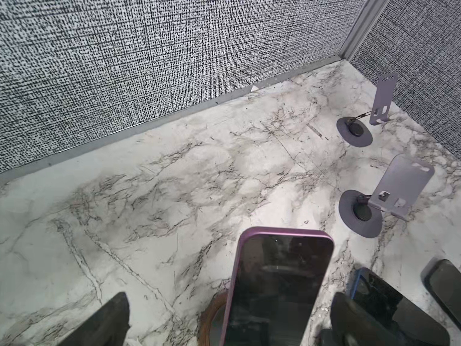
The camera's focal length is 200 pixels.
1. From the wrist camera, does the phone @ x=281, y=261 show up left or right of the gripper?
Right
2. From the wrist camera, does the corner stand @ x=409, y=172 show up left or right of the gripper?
Right
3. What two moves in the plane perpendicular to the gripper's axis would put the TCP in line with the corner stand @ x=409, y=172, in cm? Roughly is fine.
Right by 26 centimeters and down by 3 centimeters
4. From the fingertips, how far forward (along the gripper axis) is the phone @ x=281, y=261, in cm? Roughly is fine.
About 4 centimeters
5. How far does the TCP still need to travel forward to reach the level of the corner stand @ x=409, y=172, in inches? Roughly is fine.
About 8 inches
